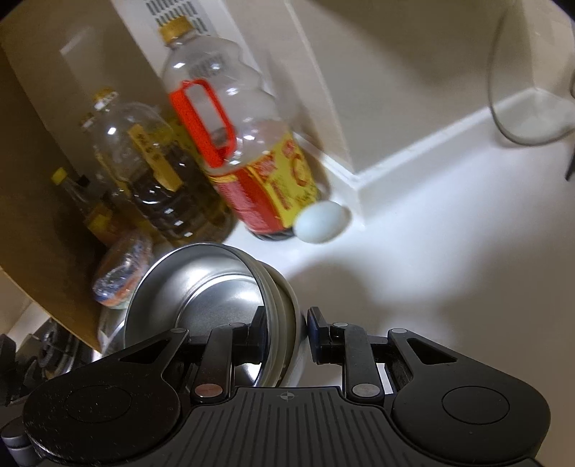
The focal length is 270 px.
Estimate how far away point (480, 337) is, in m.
0.177
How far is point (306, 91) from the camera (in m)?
0.257
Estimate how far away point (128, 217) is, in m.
0.463
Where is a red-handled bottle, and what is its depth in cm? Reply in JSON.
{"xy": [244, 144], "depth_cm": 26.2}
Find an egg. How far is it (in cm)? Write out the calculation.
Location: (322, 221)
Endpoints: (312, 204), (332, 240)
Size in pixels = sqrt((332 - 312)^2 + (240 - 204)^2) = 41 px
Actual size ≈ 4.8 cm
Distance = focal length * actual size / size in pixels = 270 * 4.8 / 41 = 31.6 cm
